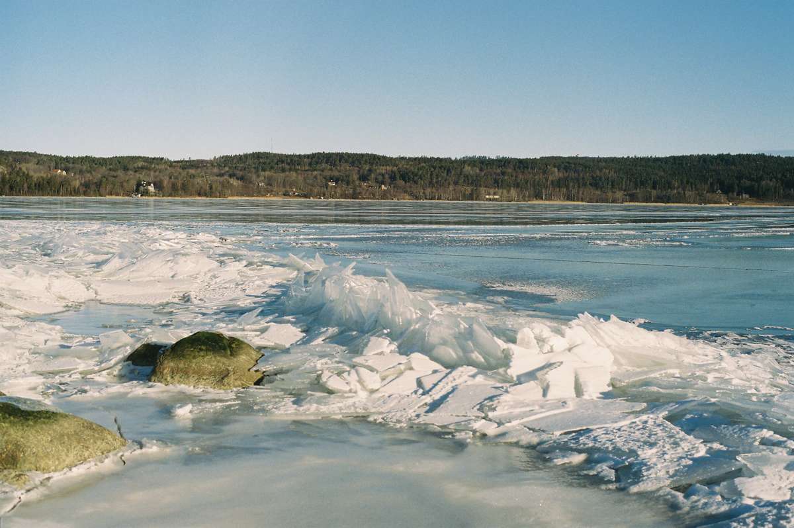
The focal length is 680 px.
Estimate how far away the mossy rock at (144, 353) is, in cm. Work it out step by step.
Edge pixels: (125, 360), (168, 345)
Real size ≈ 41.3 cm
Apparent size = √((168 - 125)² + (360 - 345)²) = 46 px
Distance = focal length · real size / apparent size = 680 · 41.3 / 46 = 610.5 cm
